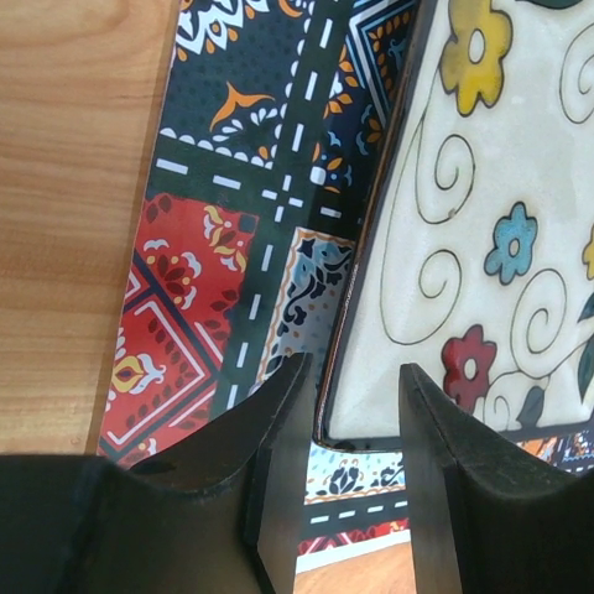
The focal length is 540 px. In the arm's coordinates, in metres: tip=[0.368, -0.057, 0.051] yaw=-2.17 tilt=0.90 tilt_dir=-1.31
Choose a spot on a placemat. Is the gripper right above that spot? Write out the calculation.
Placemat: pixel (279, 99)
Where the gripper would land: (279, 334)
Error right in the image ≈ -0.002 m
Error up in the image ≈ 0.074 m
Image right, in the arm's axes = (cos(yaw), sin(yaw)) = (cos(-2.17), sin(-2.17)) = (-0.564, -0.826)
Image up, in the arm's axes = (-sin(yaw), cos(yaw)) = (0.826, -0.564)
Move = error right · image right + error up · image up = -0.002 · (-0.564, -0.826) + 0.074 · (0.826, -0.564) = (0.062, -0.040) m
New position = tip + move = (0.368, -0.057) + (0.062, -0.040) = (0.430, -0.097) m
Distance to move = √(0.062² + (-0.040)²) = 0.074 m
Lined up (within 0.02 m)? 0.074 ≥ 0.02, so no
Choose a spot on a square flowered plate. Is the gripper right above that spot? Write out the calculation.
Square flowered plate: pixel (522, 185)
Where the gripper would land: (279, 334)
Error right in the image ≈ 0.114 m
Error up in the image ≈ 0.049 m
Image right, in the arm's axes = (cos(yaw), sin(yaw)) = (cos(-2.17), sin(-2.17)) = (-0.564, -0.826)
Image up, in the arm's axes = (-sin(yaw), cos(yaw)) = (0.826, -0.564)
Move = error right · image right + error up · image up = 0.114 · (-0.564, -0.826) + 0.049 · (0.826, -0.564) = (-0.024, -0.122) m
New position = tip + move = (0.368, -0.057) + (-0.024, -0.122) = (0.344, -0.179) m
Distance to move = √((-0.024)² + (-0.122)²) = 0.124 m
Lined up (within 0.02 m)? 0.124 ≥ 0.02, so no
